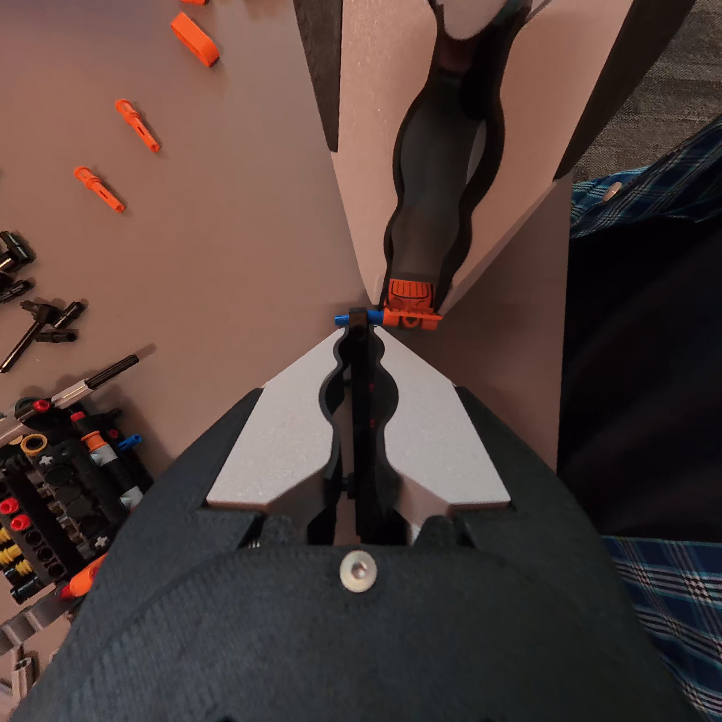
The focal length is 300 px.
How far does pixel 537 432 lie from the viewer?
15.9 cm

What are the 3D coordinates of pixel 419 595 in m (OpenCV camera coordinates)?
(0.009, 0.036, 0.046)

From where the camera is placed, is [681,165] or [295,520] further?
[681,165]

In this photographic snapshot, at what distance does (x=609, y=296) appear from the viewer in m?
0.169

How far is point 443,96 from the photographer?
15.2 centimetres

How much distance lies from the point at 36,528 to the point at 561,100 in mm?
235

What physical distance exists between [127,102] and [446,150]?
0.511ft

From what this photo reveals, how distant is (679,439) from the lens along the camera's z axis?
12.8 cm

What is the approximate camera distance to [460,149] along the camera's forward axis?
6.03 inches

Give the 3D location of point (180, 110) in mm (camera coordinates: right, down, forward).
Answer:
(-90, -124, 151)

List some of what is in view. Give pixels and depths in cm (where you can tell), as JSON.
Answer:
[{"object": "thin black beam", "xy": [361, 410], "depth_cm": 14.2}, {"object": "blue pin", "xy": [343, 319]}]

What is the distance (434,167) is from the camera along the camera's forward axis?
0.503 feet

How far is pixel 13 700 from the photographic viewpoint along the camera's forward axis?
0.153 meters

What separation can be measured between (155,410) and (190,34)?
181 millimetres

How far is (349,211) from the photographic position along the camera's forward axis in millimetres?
110

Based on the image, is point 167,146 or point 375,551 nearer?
point 375,551

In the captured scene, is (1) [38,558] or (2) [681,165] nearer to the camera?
(1) [38,558]

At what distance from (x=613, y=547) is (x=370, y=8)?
230 mm
